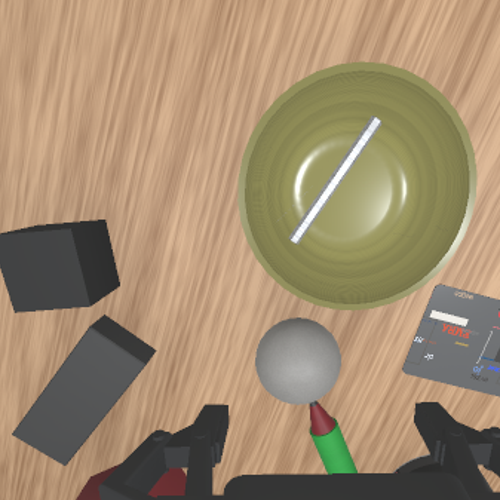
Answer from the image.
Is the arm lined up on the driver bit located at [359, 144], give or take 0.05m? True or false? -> False.
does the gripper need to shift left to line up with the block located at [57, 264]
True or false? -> True.
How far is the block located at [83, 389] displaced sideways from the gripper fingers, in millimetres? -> Left by 120mm.
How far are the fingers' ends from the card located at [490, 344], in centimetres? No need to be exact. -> 11cm.
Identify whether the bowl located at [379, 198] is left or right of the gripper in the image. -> Right.
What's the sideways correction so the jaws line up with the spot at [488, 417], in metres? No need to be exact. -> Right by 0.10m.
